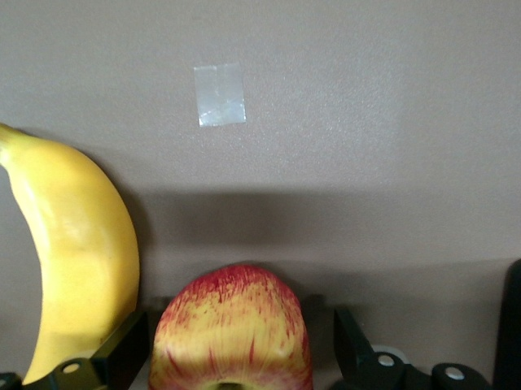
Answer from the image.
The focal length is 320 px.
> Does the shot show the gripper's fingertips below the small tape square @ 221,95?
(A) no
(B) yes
B
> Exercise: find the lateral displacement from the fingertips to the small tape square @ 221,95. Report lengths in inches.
left 0.4 in
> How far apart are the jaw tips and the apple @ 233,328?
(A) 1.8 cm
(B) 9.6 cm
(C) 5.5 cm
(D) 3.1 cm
C
